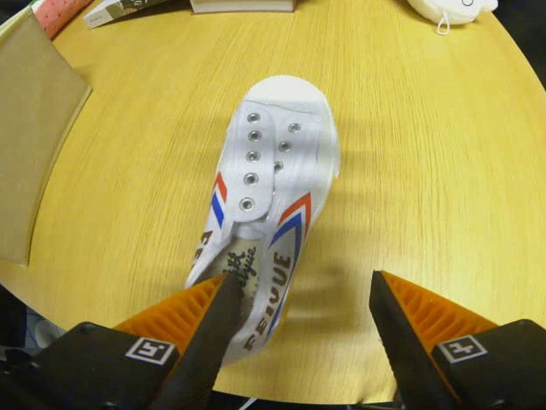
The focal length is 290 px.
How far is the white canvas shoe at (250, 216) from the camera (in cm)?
19.0
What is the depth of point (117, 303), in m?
0.19
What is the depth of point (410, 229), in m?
0.22
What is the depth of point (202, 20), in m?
0.36
